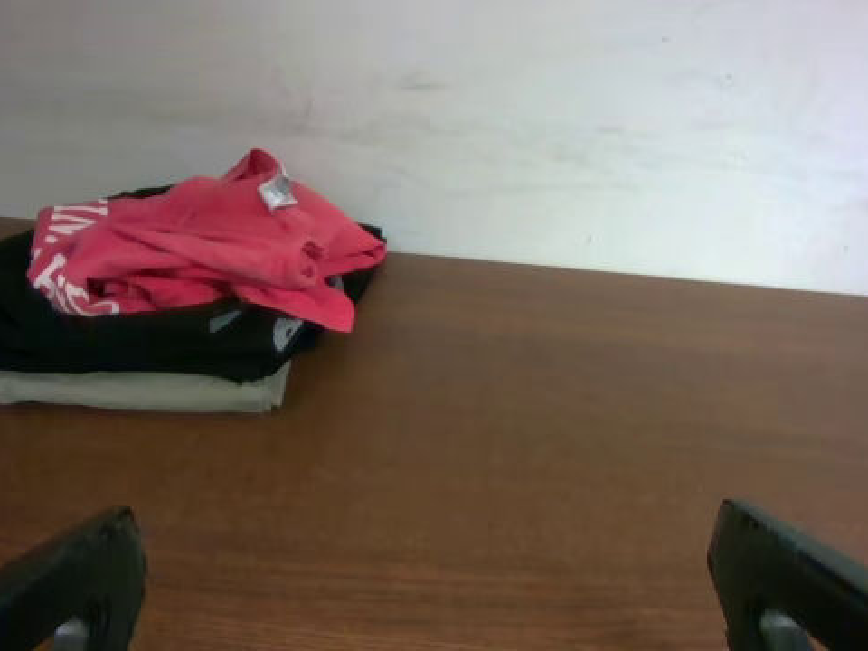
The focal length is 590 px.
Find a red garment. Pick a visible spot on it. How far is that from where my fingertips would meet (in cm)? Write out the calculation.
Where the fingertips would meet: at (426, 535), depth: about 9.5 cm
Red garment: at (243, 235), depth: about 41.8 cm
Ahead = object depth - fingertip depth = 41.8 - 9.5 = 32.3 cm
Right of the fingertips: about -13.4 cm
Down from the fingertips: about -9.9 cm
Straight-line distance = sqrt(ahead^2 + right^2 + down^2) = sqrt(32.3^2 + (-13.4)^2 + (-9.9)^2) = 36.3 cm
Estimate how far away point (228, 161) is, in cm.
59.9
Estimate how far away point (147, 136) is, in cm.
59.0
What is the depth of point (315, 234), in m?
0.440
